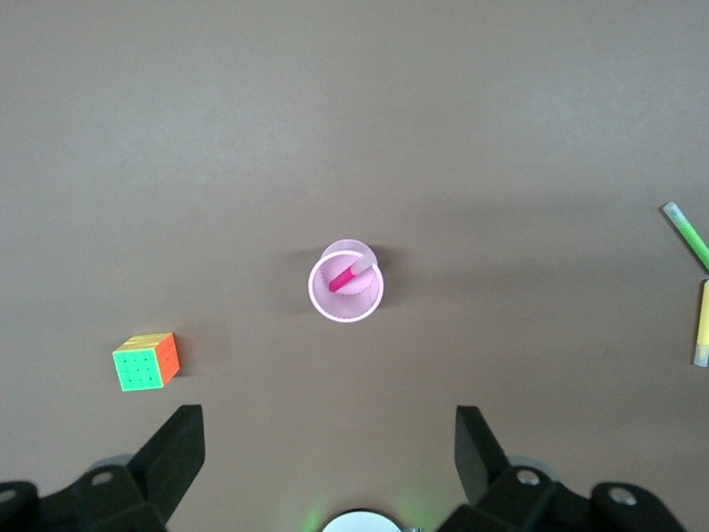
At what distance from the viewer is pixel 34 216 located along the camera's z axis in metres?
0.599

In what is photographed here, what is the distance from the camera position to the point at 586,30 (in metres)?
0.536

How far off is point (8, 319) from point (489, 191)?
727mm

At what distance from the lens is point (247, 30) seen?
54.0 cm

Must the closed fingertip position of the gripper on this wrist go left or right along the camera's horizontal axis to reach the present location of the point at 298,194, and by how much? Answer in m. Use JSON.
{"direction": "left", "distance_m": 0.071}

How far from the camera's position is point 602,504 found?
94mm

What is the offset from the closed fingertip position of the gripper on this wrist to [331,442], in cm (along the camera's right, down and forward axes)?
(-3.1, 21.2, 51.9)

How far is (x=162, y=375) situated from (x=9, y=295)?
0.266 meters

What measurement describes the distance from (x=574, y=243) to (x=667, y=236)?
0.434 ft

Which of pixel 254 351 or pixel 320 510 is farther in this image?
pixel 320 510

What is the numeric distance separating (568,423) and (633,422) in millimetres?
102

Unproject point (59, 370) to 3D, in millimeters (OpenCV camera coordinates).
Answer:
(-461, 154, 656)

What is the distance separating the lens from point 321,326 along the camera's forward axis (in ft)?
2.091

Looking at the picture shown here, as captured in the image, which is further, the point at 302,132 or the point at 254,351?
the point at 254,351

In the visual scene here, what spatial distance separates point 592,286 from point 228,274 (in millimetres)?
527

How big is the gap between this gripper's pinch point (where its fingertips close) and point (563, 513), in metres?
0.088

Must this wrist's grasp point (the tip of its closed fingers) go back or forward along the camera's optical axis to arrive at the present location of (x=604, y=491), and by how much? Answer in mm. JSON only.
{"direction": "back", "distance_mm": 66}

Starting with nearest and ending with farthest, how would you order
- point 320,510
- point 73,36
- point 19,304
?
1. point 73,36
2. point 19,304
3. point 320,510

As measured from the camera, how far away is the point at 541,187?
1.921 ft

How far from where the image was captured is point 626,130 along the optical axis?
0.566m

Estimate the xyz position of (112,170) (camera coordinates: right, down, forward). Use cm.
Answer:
(-33.6, -13.8, 58.4)

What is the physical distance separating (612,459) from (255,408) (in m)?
0.579

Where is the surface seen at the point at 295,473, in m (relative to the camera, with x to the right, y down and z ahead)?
(-0.102, 0.331, 0.697)

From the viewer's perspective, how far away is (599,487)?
0.101m

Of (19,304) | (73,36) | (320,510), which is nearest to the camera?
(73,36)

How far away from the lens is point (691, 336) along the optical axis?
63.8cm

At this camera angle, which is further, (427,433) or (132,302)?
(427,433)
